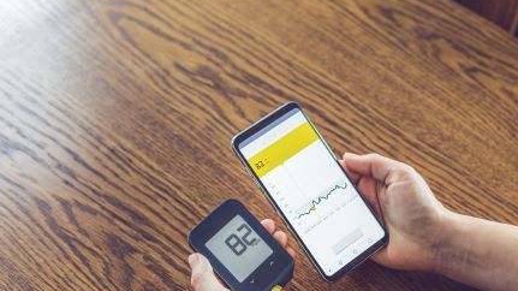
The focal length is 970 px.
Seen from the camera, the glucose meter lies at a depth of 0.72 m.
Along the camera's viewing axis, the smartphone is 0.75 m out.
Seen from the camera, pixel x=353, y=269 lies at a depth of 0.74 m.
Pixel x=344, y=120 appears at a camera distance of 0.80 m.
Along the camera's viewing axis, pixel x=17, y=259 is 0.73 m out.
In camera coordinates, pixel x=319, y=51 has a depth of 0.83 m.
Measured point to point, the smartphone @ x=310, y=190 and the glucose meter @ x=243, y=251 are 0.07 m apart.
